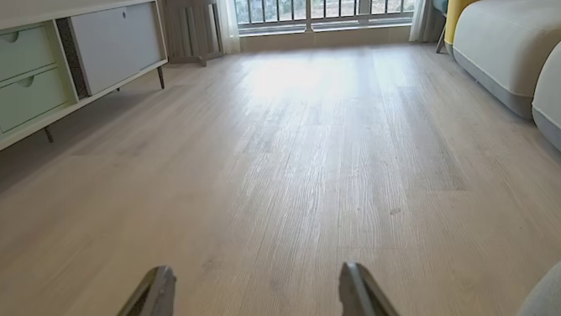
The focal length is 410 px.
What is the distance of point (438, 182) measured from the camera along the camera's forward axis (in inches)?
47.76

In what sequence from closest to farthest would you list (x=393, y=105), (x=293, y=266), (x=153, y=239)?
(x=293, y=266)
(x=153, y=239)
(x=393, y=105)

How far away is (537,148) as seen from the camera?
54.24 inches

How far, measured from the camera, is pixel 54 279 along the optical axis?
91.1 cm

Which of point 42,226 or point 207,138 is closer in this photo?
point 42,226

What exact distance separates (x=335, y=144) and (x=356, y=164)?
17.8 centimetres

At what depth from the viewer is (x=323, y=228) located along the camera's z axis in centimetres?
103.6

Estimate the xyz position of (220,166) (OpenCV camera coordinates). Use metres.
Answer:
(-0.210, 0.033, 1.443)

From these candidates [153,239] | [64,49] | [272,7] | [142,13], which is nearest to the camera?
[153,239]

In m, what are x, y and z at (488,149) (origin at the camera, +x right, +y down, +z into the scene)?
(0.670, -0.024, 1.398)

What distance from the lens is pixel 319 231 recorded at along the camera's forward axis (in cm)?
102.2

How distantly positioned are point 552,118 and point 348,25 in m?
2.537

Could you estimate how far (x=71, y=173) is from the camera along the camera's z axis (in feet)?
4.889

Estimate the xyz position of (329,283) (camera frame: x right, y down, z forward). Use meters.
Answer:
(0.102, 0.260, 0.842)

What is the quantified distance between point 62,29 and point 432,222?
5.094 ft

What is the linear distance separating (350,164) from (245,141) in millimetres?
458

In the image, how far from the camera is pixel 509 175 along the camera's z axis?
1228 millimetres

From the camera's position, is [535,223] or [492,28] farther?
[492,28]

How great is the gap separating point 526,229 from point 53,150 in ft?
5.736

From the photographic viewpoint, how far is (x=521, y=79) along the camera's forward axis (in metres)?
1.535

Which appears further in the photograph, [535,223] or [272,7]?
[272,7]

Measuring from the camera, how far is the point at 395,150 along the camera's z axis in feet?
4.800

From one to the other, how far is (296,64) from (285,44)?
2.255 feet
